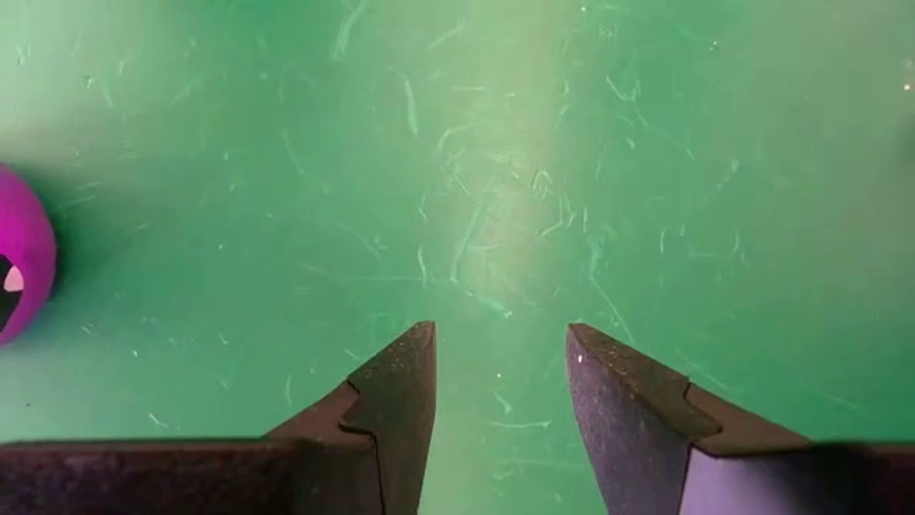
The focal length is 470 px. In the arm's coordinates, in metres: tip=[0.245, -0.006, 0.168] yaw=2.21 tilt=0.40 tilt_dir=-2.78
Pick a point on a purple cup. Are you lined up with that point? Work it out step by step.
Purple cup: at (26, 233)
Spot straight below the gripper: (446, 305)
Offset right in the image ≈ -0.205 m
Offset up in the image ≈ 0.036 m
Image right, in the arm's axes = (cos(yaw), sin(yaw)) = (cos(2.21), sin(2.21)) = (-0.597, 0.803)
Image up, in the arm's axes = (-sin(yaw), cos(yaw)) = (-0.803, -0.597)
Move = offset right · image right + offset up · image up = -0.205 · (-0.597, 0.803) + 0.036 · (-0.803, -0.597) = (0.093, -0.186) m
Target = tip + move = (0.245, -0.006) + (0.093, -0.186) = (0.338, -0.192) m
Length of the move = √(0.093² + (-0.186)²) = 0.208 m
Lined up (within 0.02 m)? 0.208 ≥ 0.02, so no
